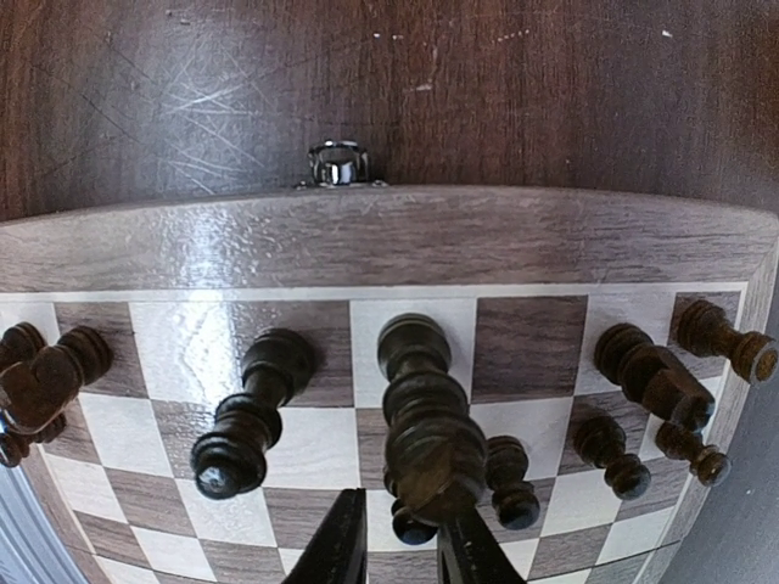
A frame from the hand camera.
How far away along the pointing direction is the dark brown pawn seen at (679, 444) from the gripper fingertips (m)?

0.013m

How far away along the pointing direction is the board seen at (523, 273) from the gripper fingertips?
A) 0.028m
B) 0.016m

A)

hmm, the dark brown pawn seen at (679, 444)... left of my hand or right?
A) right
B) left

A)

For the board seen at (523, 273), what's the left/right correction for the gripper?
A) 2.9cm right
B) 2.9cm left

A)

